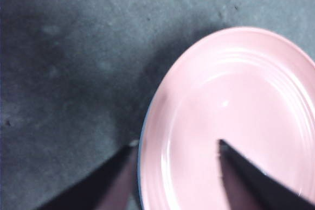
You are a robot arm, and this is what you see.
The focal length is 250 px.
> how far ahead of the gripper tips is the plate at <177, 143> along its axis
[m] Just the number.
0.055
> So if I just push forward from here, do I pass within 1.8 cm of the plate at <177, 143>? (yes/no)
no
